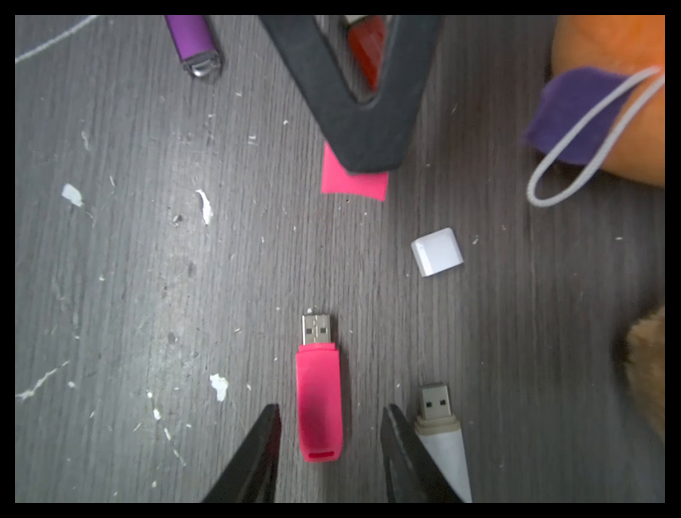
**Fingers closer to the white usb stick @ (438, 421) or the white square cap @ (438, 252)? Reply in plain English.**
The white usb stick is closer.

